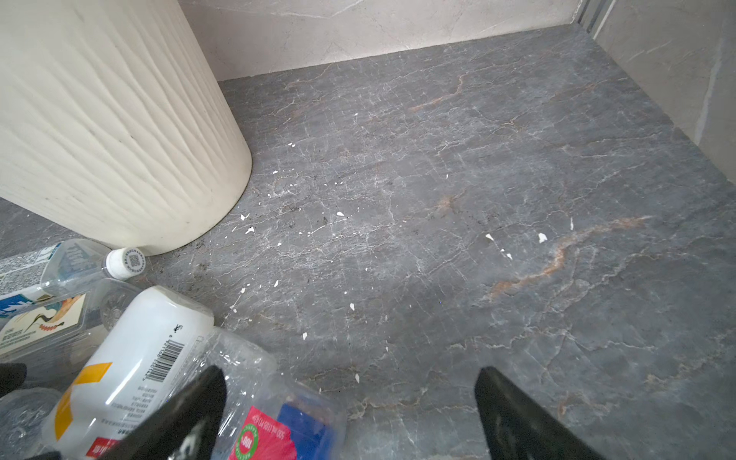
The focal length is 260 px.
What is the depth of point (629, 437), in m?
0.171
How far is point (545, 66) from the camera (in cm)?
38.5
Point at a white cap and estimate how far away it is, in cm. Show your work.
Position in the image: (126, 261)
Edges: (122, 248), (128, 278)
Size in pixels = √((128 − 122)² + (278 − 248)²) = 31 px
Actual size ≈ 3.0 cm
Depth = focal length × actual size ÷ size in pixels = 260 × 3.0 ÷ 31 = 25.2 cm
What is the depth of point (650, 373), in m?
0.186
